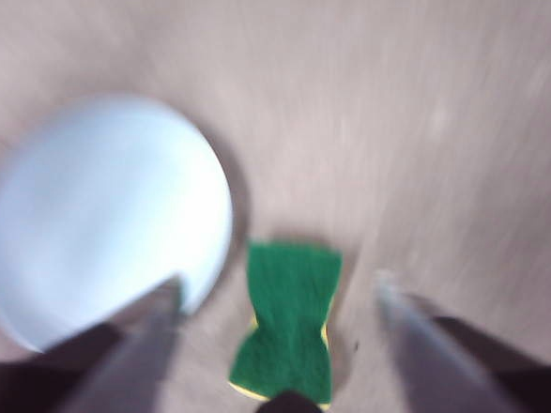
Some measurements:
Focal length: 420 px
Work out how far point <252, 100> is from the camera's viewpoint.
37.3 centimeters
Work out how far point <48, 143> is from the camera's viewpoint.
35.7 centimeters
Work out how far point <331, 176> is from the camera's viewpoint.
34.1 centimeters
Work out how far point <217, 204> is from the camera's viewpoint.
32.9 centimeters
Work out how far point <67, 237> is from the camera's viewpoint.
34.5 centimeters
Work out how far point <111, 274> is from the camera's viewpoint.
33.2 centimeters
